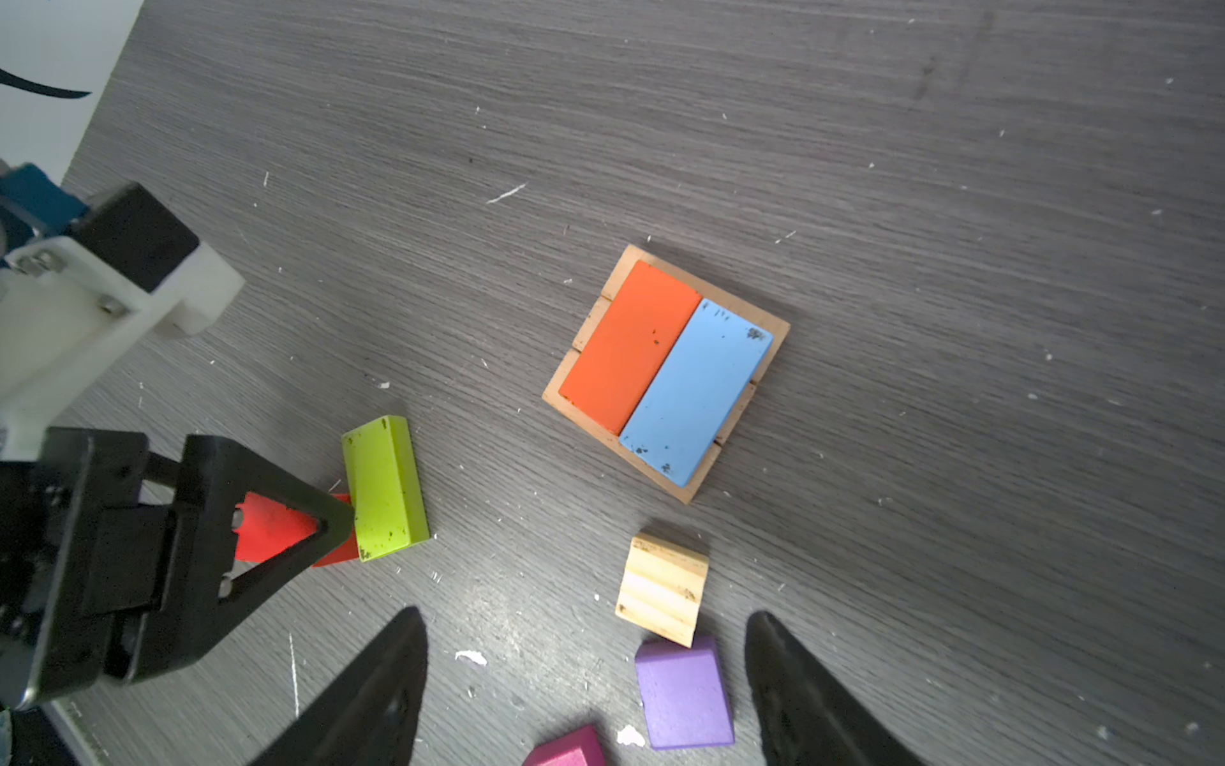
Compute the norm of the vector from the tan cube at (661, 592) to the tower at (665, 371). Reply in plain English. The distance is about 77 mm.
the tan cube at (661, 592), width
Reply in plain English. Approximately 30 mm.
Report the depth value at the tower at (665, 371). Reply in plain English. 159 mm from the camera.
